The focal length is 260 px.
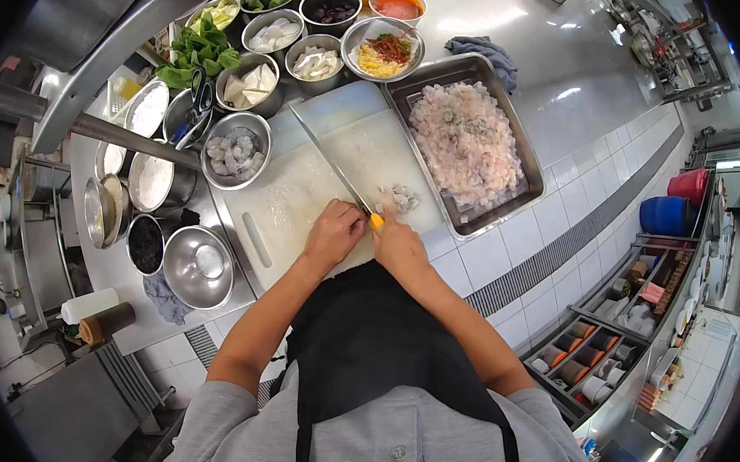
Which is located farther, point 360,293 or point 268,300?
point 360,293

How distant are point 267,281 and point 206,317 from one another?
223 mm

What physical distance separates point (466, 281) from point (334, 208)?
4.347 feet

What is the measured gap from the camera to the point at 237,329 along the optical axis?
0.341 meters

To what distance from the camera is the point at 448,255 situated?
164.2 centimetres

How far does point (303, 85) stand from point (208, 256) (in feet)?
1.405

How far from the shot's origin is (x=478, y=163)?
1.620 feet

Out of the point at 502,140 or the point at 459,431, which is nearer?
the point at 459,431

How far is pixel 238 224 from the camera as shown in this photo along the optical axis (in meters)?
0.486

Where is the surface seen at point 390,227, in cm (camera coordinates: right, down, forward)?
(3.4, -0.6, 43.6)

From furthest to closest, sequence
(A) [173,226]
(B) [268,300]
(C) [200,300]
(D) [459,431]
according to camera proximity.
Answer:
(A) [173,226]
(C) [200,300]
(B) [268,300]
(D) [459,431]

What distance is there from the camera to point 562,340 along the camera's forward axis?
1.306m

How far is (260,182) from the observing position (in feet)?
1.586

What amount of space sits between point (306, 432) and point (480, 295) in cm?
189.9

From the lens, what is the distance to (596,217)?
66.29 inches

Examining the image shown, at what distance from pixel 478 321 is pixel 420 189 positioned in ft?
0.903

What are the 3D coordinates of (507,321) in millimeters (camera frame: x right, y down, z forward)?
(948, 629, 1568)

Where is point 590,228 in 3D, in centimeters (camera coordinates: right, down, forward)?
(191.6, -2.4, 169.7)

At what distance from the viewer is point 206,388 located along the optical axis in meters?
0.238

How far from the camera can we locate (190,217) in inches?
20.24

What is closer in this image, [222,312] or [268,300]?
[268,300]

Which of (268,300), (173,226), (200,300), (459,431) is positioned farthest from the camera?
(173,226)

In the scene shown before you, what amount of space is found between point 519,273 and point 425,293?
187.7cm
